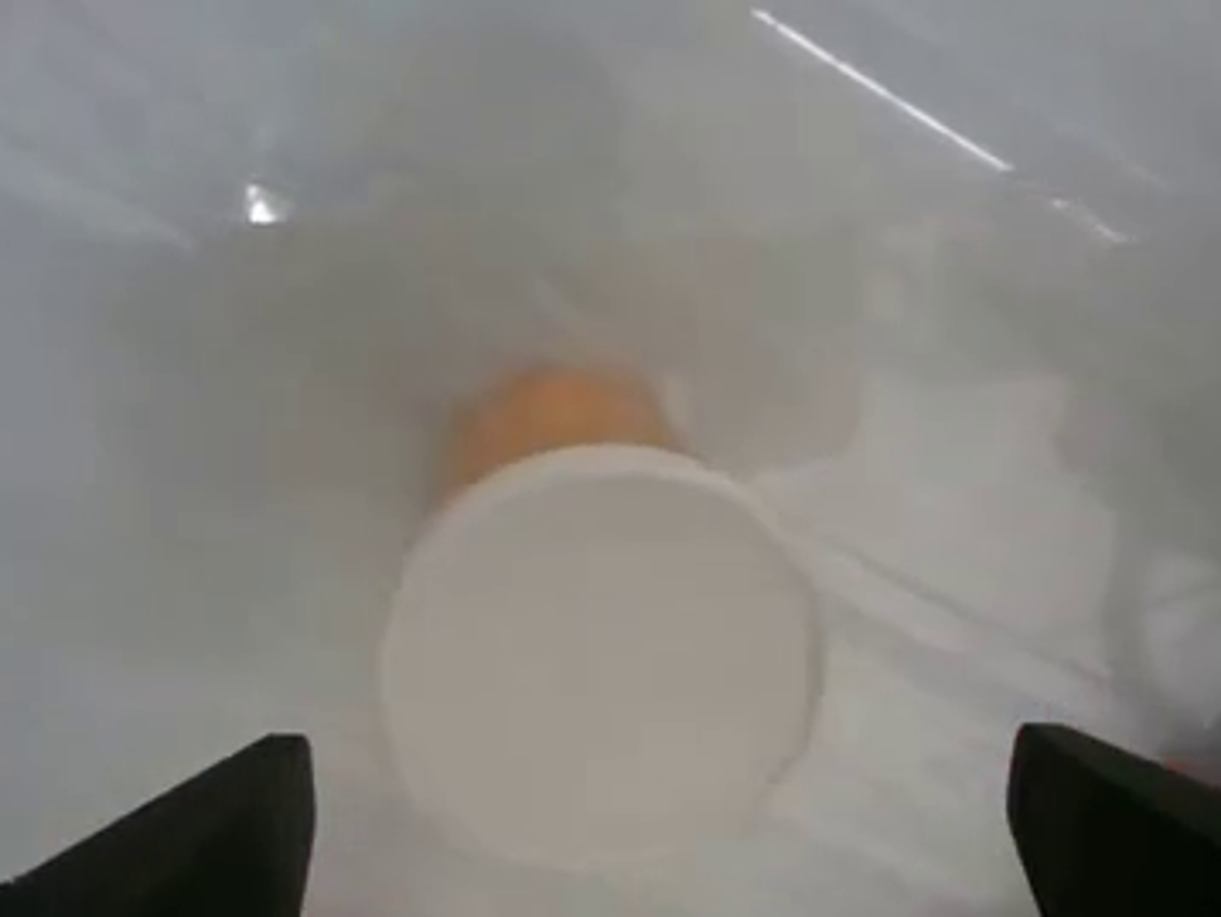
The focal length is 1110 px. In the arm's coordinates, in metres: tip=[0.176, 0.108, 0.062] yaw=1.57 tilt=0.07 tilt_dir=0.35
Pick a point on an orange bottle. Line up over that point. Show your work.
Orange bottle: at (601, 649)
Spot straight below the gripper: (687, 760)
Gap right in the image ~ -0.009 m
Gap up in the image ~ 0.012 m
Image right, in the arm's axes = (cos(yaw), sin(yaw)) = (cos(1.57), sin(1.57)) = (0.001, 1.000)
Image up, in the arm's axes = (-sin(yaw), cos(yaw)) = (-1.000, 0.001)
Move = gap right * image right + gap up * image up = -0.009 * (0.001, 1.000) + 0.012 * (-1.000, 0.001) = (-0.012, -0.009) m
Target = tip + move = (0.176, 0.108) + (-0.012, -0.009) = (0.164, 0.099) m
Distance to move = sqrt((-0.012)**2 + (-0.009)**2) = 0.015 m
Lined up before moving (within 0.02 m)? 0.015 < 0.02, so yes
